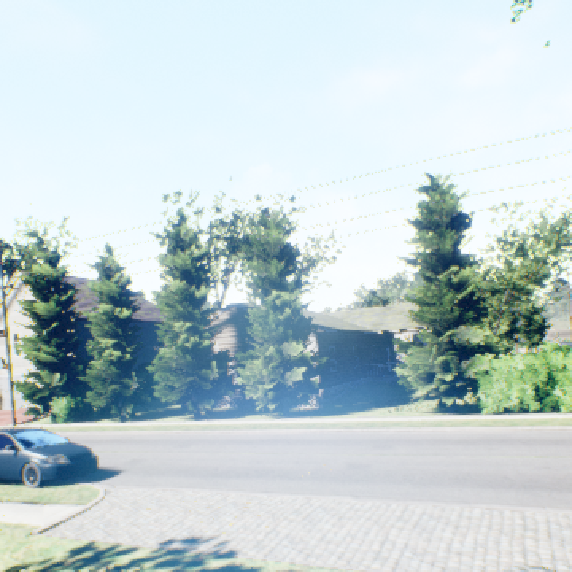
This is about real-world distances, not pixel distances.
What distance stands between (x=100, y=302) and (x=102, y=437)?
1038cm

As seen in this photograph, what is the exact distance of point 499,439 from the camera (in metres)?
16.0

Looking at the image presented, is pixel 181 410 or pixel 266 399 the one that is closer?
pixel 266 399

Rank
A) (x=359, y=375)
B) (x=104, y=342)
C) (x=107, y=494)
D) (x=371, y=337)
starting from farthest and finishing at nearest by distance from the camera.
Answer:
(x=371, y=337)
(x=359, y=375)
(x=104, y=342)
(x=107, y=494)

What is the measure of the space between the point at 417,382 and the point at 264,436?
7302 mm

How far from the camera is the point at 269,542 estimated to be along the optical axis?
27.3 ft

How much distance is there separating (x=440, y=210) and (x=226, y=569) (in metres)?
19.2

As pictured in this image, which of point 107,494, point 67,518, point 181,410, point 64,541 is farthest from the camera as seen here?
point 181,410

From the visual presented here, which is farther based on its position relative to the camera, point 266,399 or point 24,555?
point 266,399

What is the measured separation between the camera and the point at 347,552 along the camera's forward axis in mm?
7677

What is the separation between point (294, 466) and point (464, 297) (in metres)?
12.3

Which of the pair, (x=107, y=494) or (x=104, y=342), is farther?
(x=104, y=342)

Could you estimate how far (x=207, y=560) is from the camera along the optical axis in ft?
25.7

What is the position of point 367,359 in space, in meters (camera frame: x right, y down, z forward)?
(6.35, 5.91, 39.16)

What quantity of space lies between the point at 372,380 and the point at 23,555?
31.8 m

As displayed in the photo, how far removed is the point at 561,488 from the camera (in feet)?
33.5

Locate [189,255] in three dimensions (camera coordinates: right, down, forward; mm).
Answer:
(-5516, -1587, 29639)

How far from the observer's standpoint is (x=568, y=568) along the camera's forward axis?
21.4 feet

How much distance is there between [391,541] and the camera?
26.1ft

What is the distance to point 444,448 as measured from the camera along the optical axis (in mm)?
15145

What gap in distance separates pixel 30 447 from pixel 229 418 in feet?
46.5

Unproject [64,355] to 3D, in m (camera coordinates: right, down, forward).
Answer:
(-14.44, 4.63, 32.67)

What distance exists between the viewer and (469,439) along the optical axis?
16.4m
